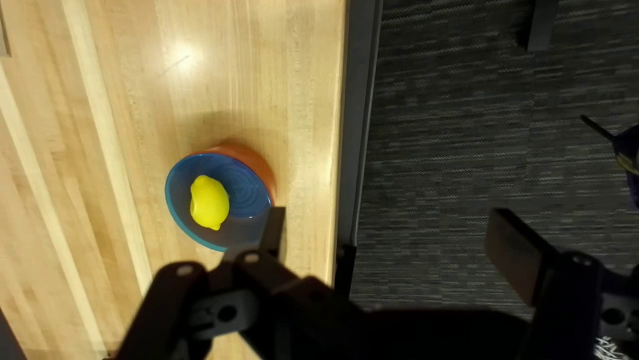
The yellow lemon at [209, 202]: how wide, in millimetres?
~40 millimetres
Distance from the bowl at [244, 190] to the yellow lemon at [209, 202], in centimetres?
~3.8 centimetres
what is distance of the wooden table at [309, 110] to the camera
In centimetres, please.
~36.8 centimetres
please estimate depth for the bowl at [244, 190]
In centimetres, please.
~39.0 centimetres
